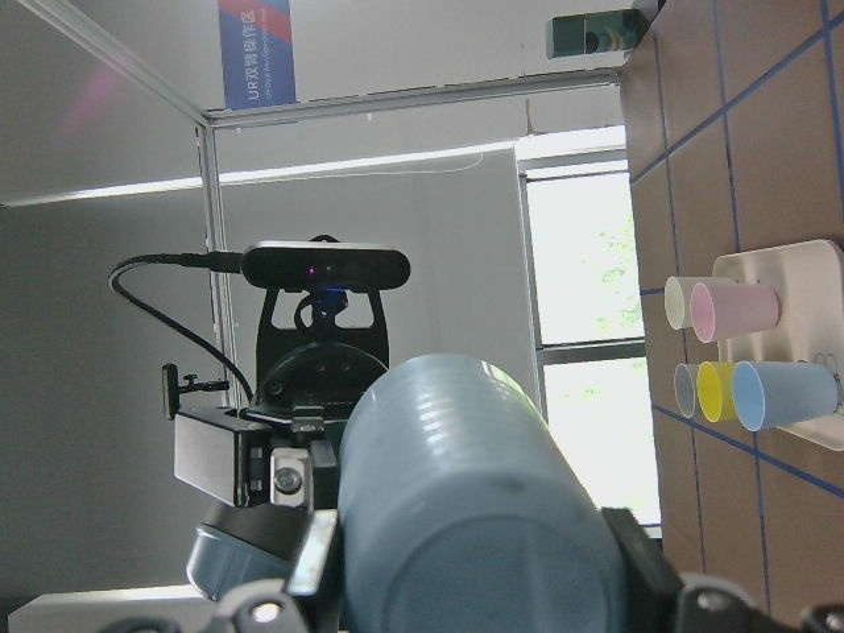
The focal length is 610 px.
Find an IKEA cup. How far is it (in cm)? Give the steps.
Pixel: (774, 394)
Opposite edges: (785, 361), (785, 423)
Span in the image = 423 - 361 = 62 px
Physical span ≈ 6.5 cm
Distance = focal length × physical span / span in the image = 610 × 6.5 / 62 = 64.0 cm
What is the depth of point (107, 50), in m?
0.946
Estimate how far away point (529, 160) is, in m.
2.421
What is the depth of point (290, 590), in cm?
11.5
